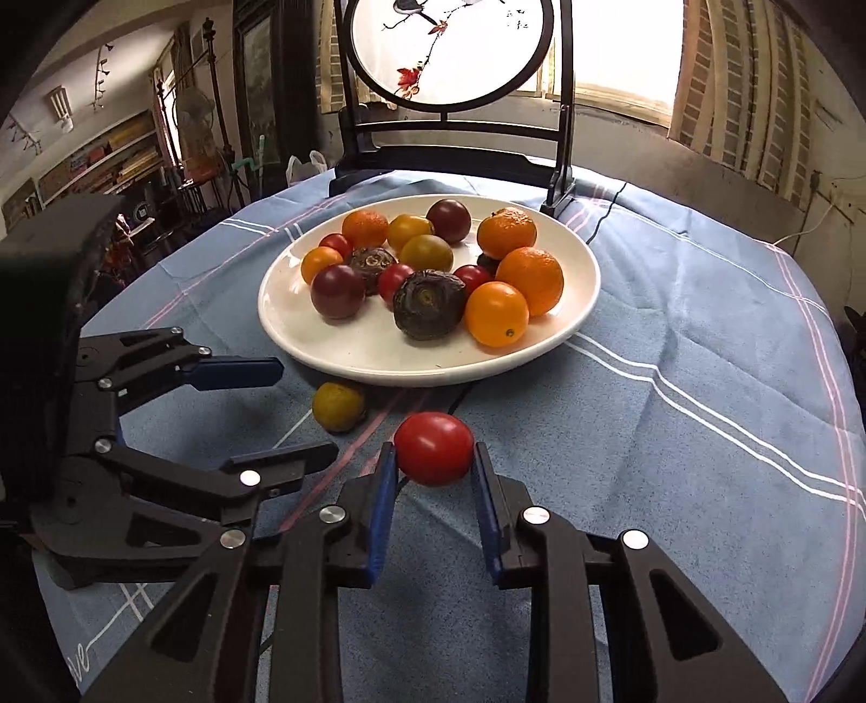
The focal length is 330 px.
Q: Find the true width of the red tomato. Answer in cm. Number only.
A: 2.9
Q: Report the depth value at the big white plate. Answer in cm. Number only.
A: 21.3
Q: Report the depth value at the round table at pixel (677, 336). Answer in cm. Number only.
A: 21.2
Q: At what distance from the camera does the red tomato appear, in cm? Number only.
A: 11.5
